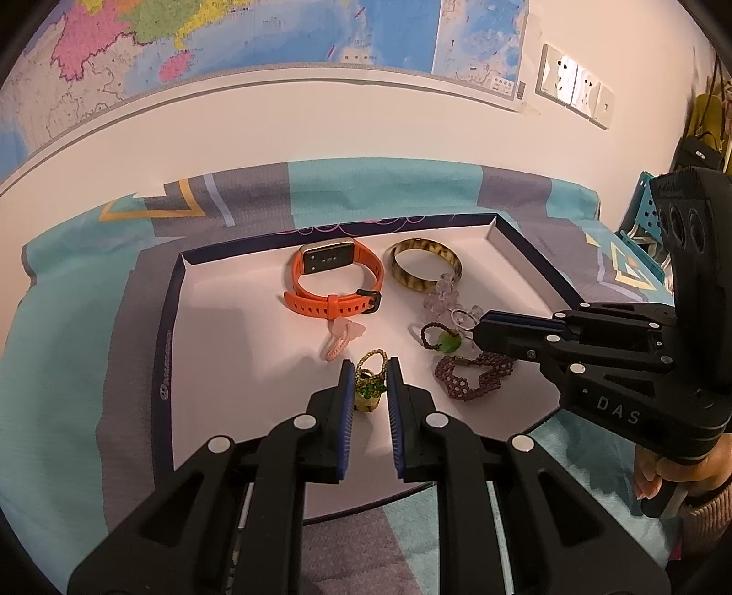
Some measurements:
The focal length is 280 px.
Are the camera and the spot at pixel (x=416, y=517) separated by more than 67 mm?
Yes.
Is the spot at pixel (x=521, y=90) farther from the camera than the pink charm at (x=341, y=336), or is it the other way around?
The spot at pixel (x=521, y=90).
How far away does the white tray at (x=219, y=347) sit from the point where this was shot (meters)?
About 0.160 m.
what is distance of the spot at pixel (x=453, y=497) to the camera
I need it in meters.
About 0.049 m.
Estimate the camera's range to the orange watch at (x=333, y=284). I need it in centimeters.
About 20.8 cm.
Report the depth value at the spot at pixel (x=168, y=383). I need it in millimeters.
About 118 mm.
